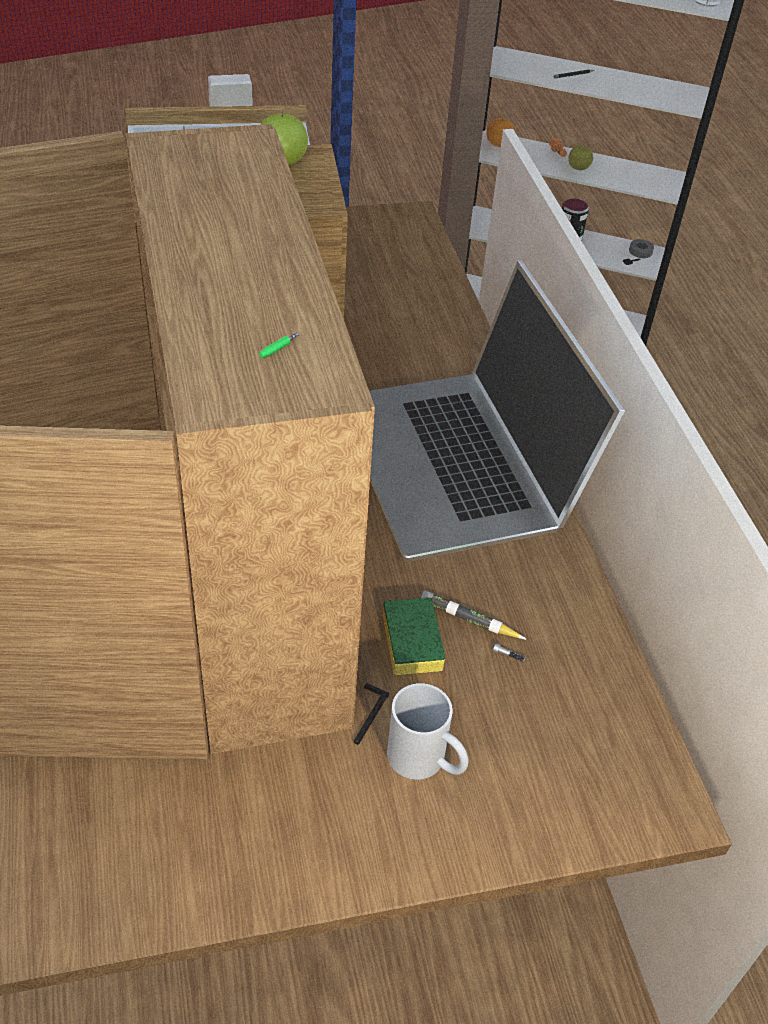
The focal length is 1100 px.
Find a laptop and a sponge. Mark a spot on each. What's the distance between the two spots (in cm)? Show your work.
Laptop: pixel (493, 436), depth ≈ 170.5 cm
Sponge: pixel (413, 636), depth ≈ 140.6 cm
Gap in the image plane ≈ 30.5 cm
Depth gap = 170.5 - 140.6 = 29.9 cm
Distance = √(gap in the image plane² + depth gap²) = √(30.5² + 29.9²) = 42.7 cm
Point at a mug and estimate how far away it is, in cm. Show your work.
Position in the image: (422, 747)
Edge pixels: (418, 684), (429, 776)
Apparent size = √((429 - 418)² + (776 - 684)²) = 93 px
Actual size ≈ 11.2 cm
Depth = focal length · actual size / apparent size = 1100 · 11.2 / 93 = 132.5 cm
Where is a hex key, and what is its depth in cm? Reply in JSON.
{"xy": [373, 711], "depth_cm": 135.3}
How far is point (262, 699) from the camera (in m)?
1.252
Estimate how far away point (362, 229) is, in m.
2.109
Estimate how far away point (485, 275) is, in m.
2.348
